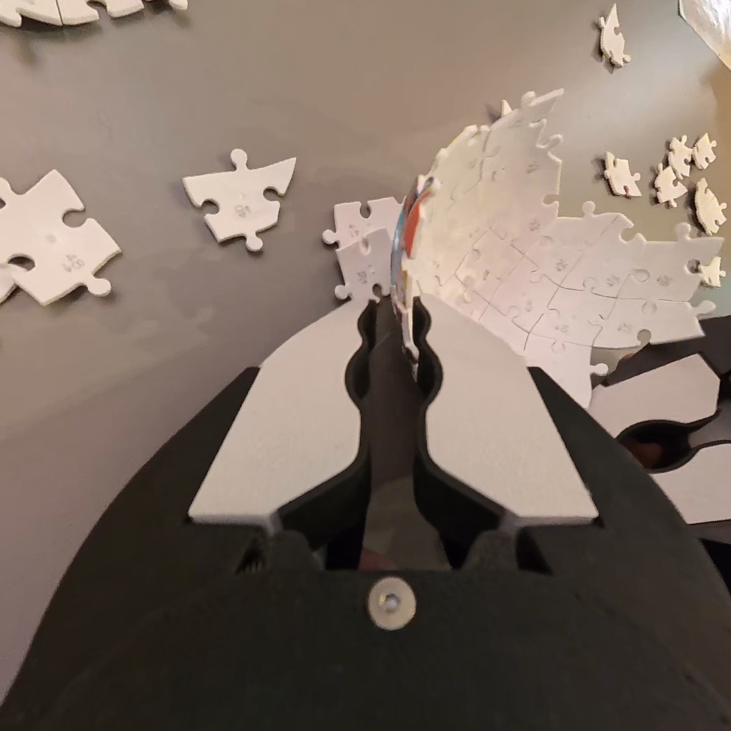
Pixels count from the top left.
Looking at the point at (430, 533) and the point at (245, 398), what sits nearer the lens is the point at (245, 398).
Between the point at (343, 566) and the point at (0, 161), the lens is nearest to the point at (0, 161).
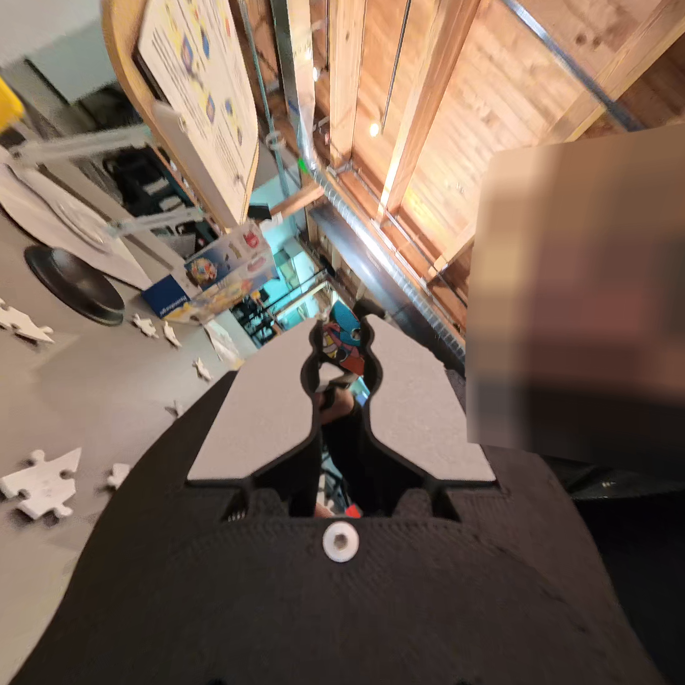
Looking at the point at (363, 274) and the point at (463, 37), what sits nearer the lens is the point at (463, 37).
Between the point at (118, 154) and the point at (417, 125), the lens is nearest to the point at (118, 154).
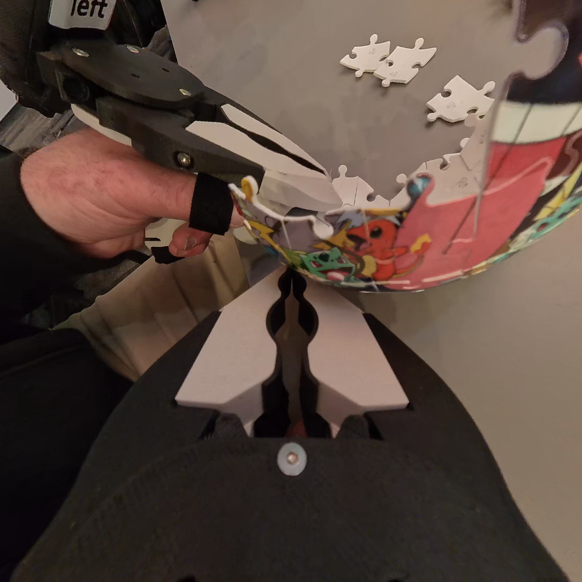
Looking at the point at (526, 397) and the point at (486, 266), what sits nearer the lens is the point at (486, 266).
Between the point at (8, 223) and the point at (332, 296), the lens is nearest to the point at (332, 296).
